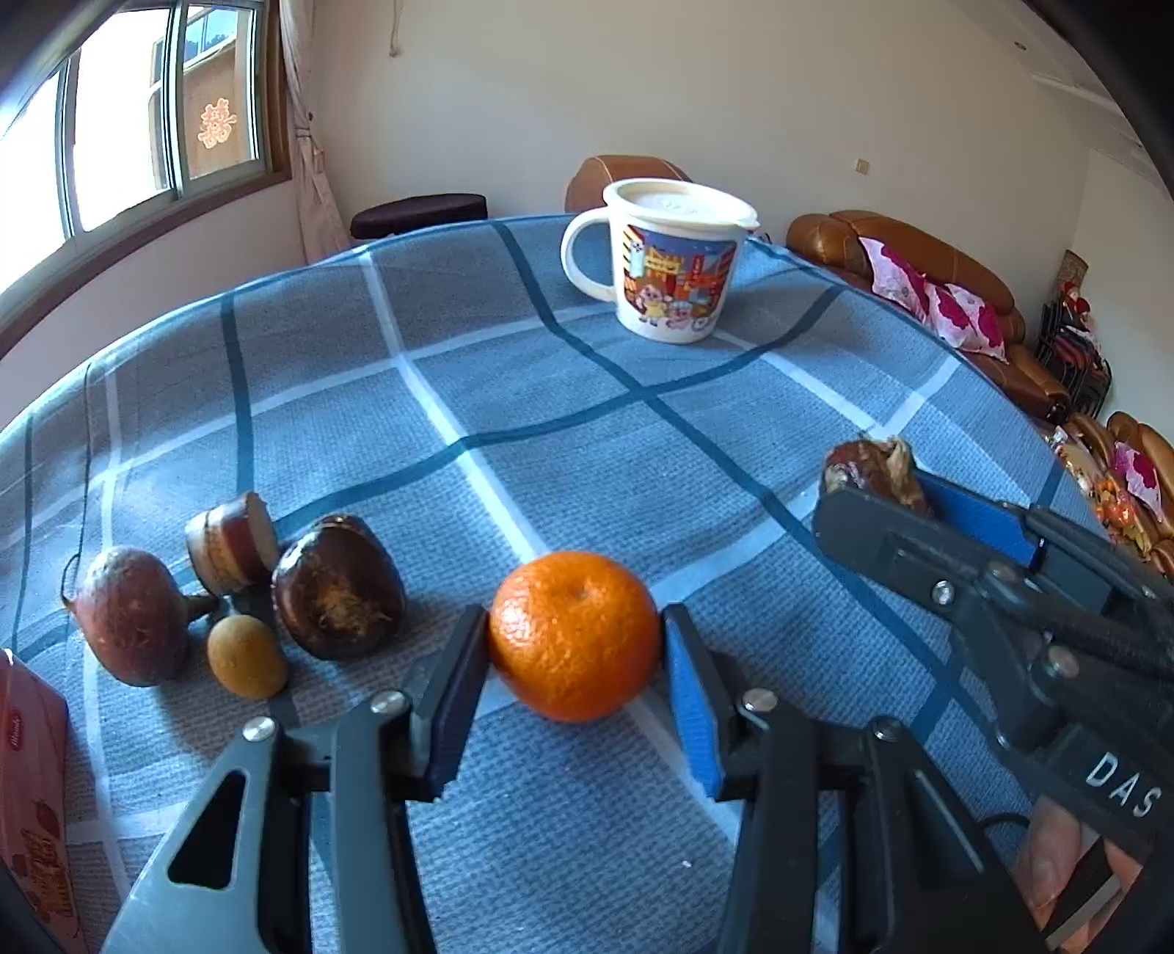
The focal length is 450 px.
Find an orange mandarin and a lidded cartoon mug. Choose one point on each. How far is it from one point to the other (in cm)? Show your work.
Orange mandarin: at (577, 635), depth: about 10.1 cm
Lidded cartoon mug: at (672, 265), depth: about 23.5 cm
Offset in the image plane: about 18.0 cm
Depth offset = 23.5 - 10.1 = 13.4 cm
Total distance = sqrt(offset in the image plane^2 + depth offset^2) = sqrt(18.0^2 + 13.4^2) = 22.4 cm
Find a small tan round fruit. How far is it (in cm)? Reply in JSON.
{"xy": [245, 657], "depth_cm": 10.5}
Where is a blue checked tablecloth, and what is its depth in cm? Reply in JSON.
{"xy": [513, 410], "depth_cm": 21.8}
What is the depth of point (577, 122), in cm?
159.2
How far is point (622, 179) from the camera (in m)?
0.992
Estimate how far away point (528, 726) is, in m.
0.118
